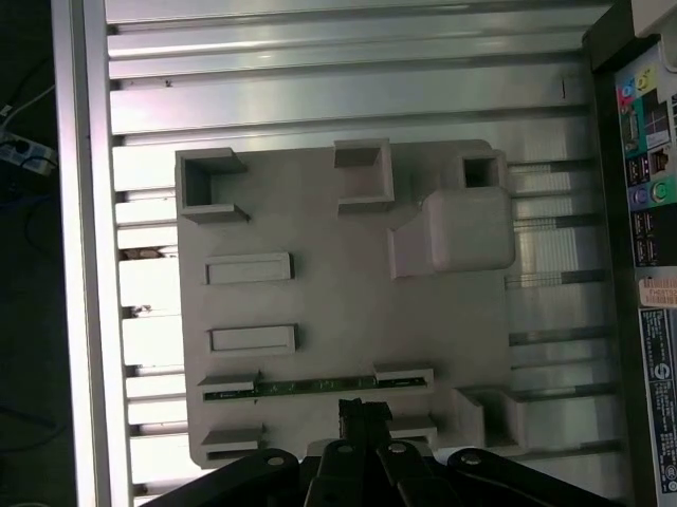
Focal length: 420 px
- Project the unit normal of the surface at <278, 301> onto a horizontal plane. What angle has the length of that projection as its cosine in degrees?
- 90 degrees
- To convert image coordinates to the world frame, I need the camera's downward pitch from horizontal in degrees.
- 87 degrees
